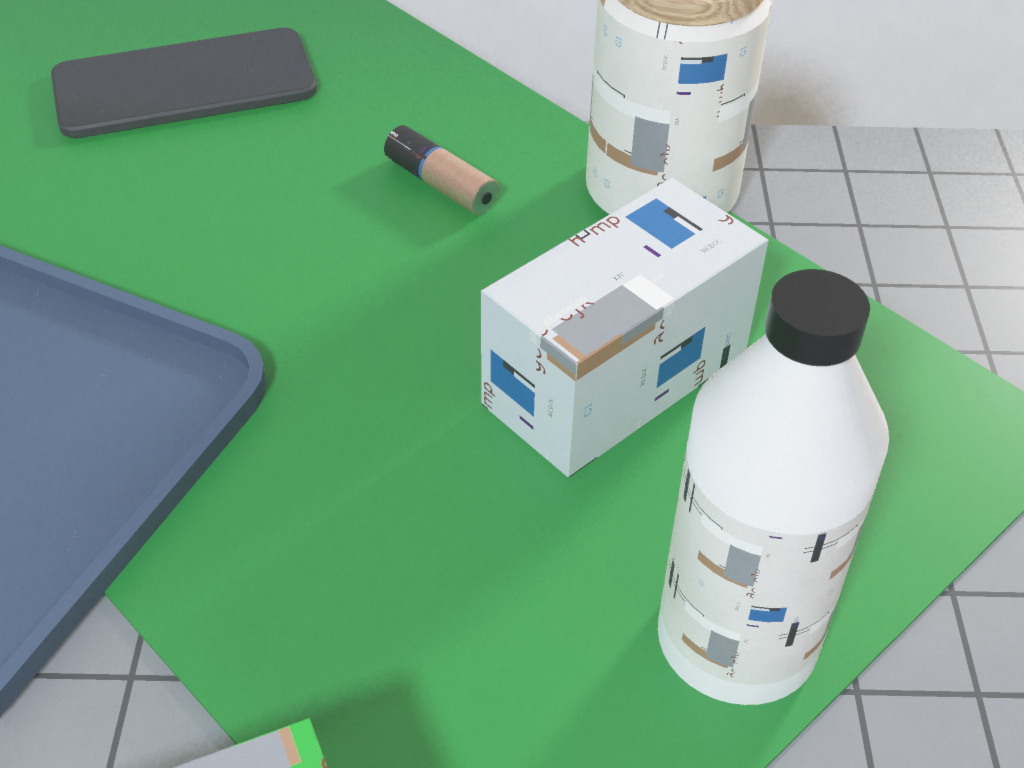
Not the pixel distance, the real one: how far is the battery at (441,169) from the bottle at (773,497)? 0.350 meters.
Need to know if the box at (618,323) is further from the camera than the battery at (441,169). No.
Find the depth of the spot at (687,158). 0.670 meters.
How far does the camera sit from the phone at (181,82)? 0.788 meters.
Which of the spot at (131,417) and the bottle at (773,497) is at the greater distance from the camera? The spot at (131,417).
Find the depth of the spot at (470,370). 0.640 meters.
Report the depth value at the spot at (772,689). 0.512 meters.
Please give distance of the phone at (181,82) from the box at (618,323). 0.367 meters.
